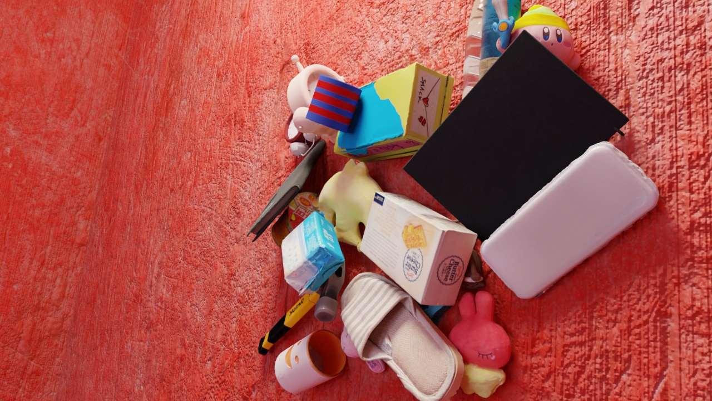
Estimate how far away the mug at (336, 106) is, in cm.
87.6
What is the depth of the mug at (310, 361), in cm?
88.7
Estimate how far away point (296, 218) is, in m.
0.94
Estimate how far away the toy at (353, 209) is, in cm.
90.0
